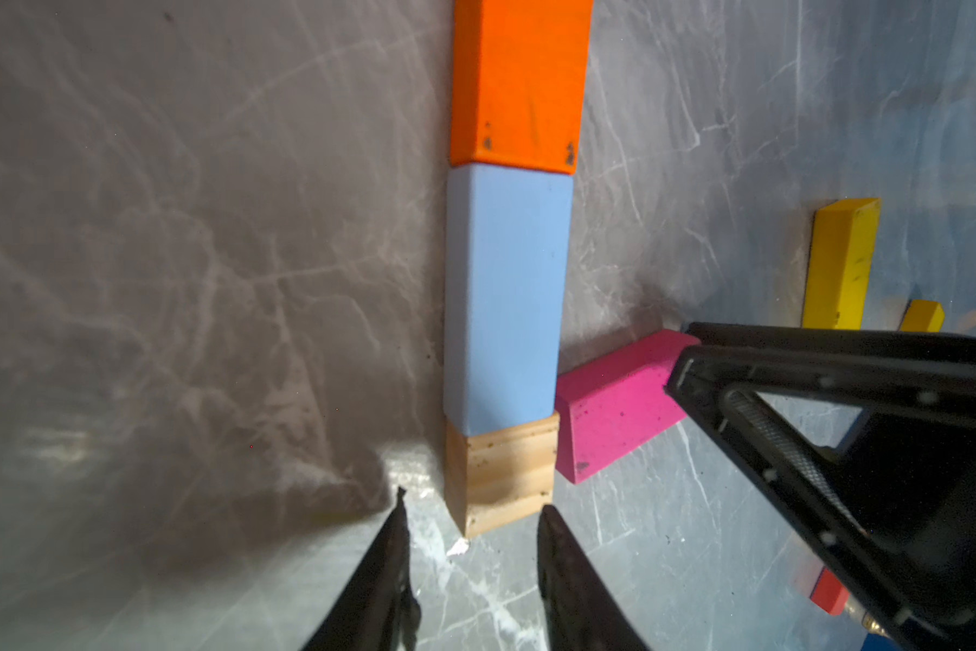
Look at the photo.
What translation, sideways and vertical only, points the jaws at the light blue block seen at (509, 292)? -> I'd say 0.8 cm right and 5.4 cm up.
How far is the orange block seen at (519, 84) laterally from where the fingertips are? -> 0.9 cm right, roughly.
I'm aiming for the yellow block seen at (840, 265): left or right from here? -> right
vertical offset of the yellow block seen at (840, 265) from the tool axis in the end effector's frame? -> The gripper should go 3.1 cm up.
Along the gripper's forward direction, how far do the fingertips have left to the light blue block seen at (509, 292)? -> That'd be 1.9 cm.
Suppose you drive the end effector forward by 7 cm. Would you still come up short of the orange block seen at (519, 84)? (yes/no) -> no
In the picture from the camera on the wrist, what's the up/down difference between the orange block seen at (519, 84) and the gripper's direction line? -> Around 9.5 cm up, I think.
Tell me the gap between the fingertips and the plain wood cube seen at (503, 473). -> Distance is 1.4 cm.
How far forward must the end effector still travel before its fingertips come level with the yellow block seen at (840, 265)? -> Close to 10.4 cm.
